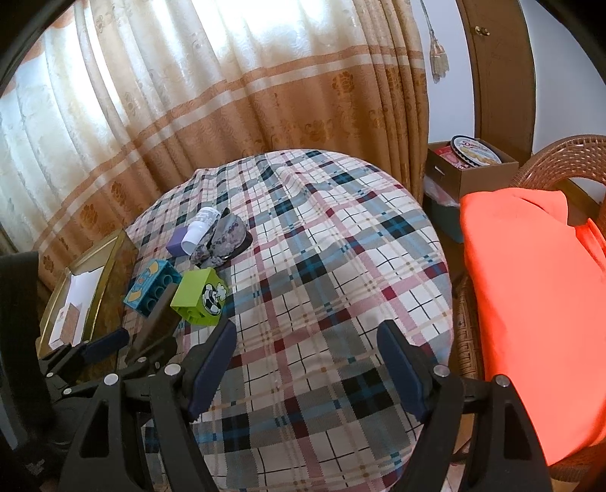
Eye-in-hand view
* **range to pixel column 419, row 394 (m):** 0.062
* **closest between pixel column 287, row 190 and pixel column 297, row 217:** pixel column 297, row 217
* **depth of pixel column 281, row 119 (m):** 0.563
